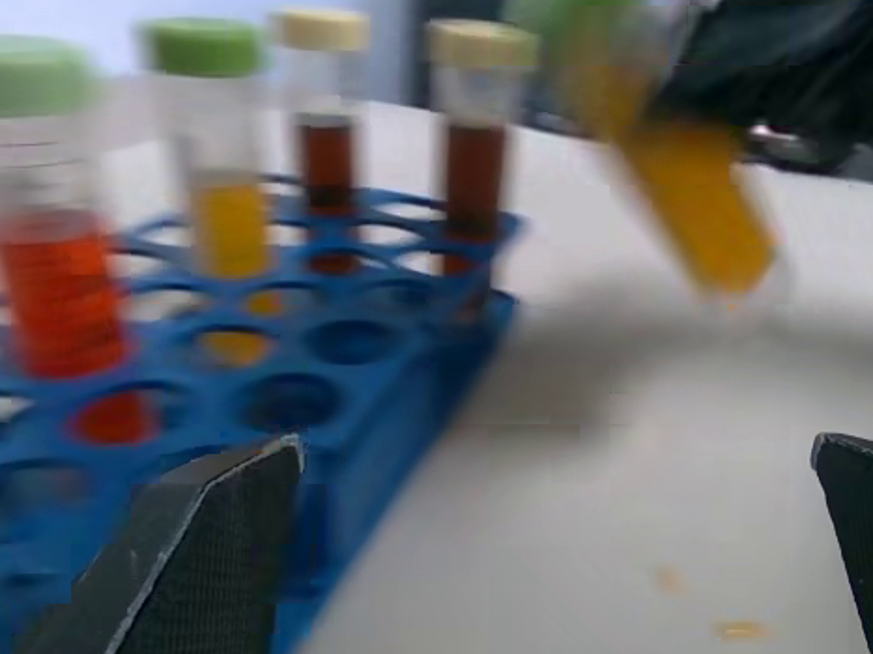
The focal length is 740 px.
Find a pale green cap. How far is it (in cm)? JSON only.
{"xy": [184, 47], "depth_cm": 20.6}
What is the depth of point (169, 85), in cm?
21.3
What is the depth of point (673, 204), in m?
0.205
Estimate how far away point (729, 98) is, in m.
0.189
